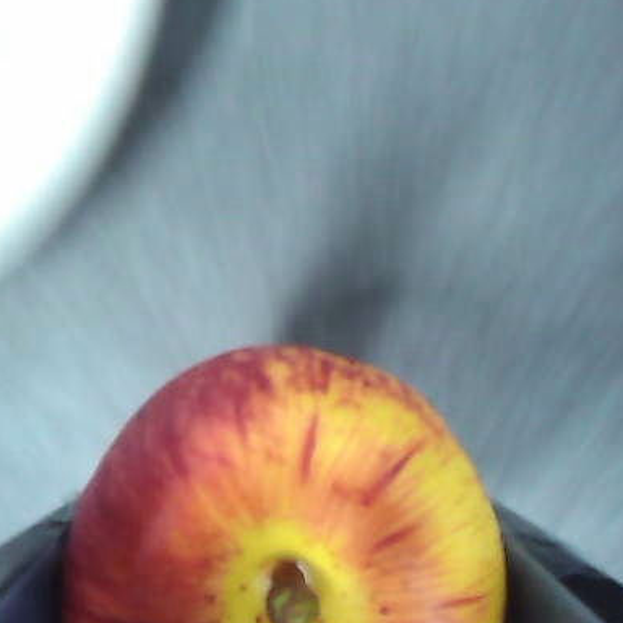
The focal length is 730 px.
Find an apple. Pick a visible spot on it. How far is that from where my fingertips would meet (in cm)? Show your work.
Where the fingertips would meet: at (281, 518), depth ≈ 13.4 cm
Apple: at (286, 534), depth ≈ 9.7 cm
Ahead = object depth - fingertip depth = 9.7 - 13.4 = -3.7 cm
Right of the fingertips ≈ 0.1 cm
Down from the fingertips ≈ -0.5 cm
Distance = sqrt(ahead^2 + right^2 + down^2) = sqrt((-3.7)^2 + 0.1^2 + (-0.5)^2) = 3.7 cm
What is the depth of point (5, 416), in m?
0.198
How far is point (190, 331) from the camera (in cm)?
19.0
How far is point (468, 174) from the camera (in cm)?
17.7
